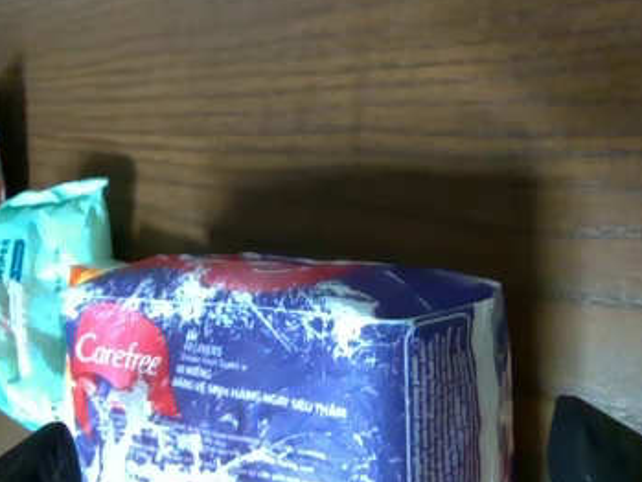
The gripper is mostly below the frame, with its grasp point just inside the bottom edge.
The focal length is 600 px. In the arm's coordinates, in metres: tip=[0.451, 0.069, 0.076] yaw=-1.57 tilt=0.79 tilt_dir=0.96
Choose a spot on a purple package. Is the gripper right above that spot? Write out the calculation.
Purple package: pixel (291, 420)
Spot straight below the gripper: (399, 415)
Offset right in the picture: about -0.024 m
Offset up in the picture: about -0.004 m
Picture right, in the arm's axes = (cos(yaw), sin(yaw)) = (cos(-1.57), sin(-1.57)) = (0.001, -1.000)
Picture up, in the arm's axes = (-sin(yaw), cos(yaw)) = (1.000, 0.001)
Move = offset right * picture right + offset up * picture up = -0.024 * (0.001, -1.000) + (-0.004) * (1.000, 0.001) = (-0.004, 0.024) m
Target = tip + move = (0.451, 0.069) + (-0.004, 0.024) = (0.447, 0.093) m
Distance to move = sqrt((-0.004)^2 + 0.024^2) = 0.024 m
Lined up (within 0.02 m)? 0.024 >= 0.02, so no
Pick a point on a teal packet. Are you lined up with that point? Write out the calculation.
Teal packet: pixel (41, 236)
Spot straight below the gripper: (399, 415)
Offset right in the picture: about -0.183 m
Offset up in the picture: about 0.036 m
Picture right, in the arm's axes = (cos(yaw), sin(yaw)) = (cos(-1.57), sin(-1.57)) = (0.001, -1.000)
Picture up, in the arm's axes = (-sin(yaw), cos(yaw)) = (1.000, 0.001)
Move = offset right * picture right + offset up * picture up = -0.183 * (0.001, -1.000) + 0.036 * (1.000, 0.001) = (0.036, 0.183) m
Target = tip + move = (0.451, 0.069) + (0.036, 0.183) = (0.487, 0.252) m
Distance to move = sqrt(0.036^2 + 0.183^2) = 0.187 m
Lined up (within 0.02 m)? 0.187 >= 0.02, so no
